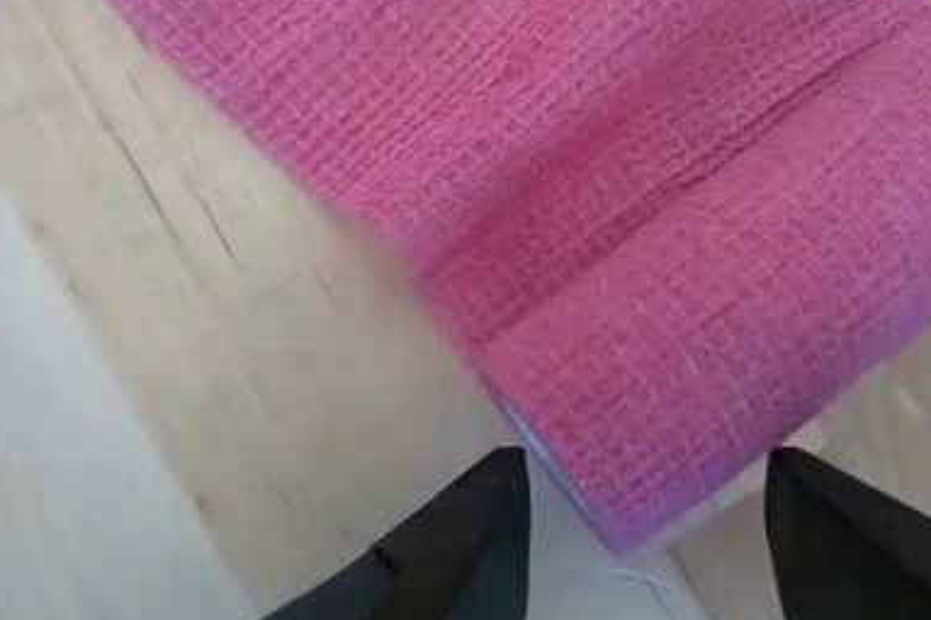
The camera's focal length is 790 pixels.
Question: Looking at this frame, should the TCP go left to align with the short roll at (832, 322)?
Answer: no

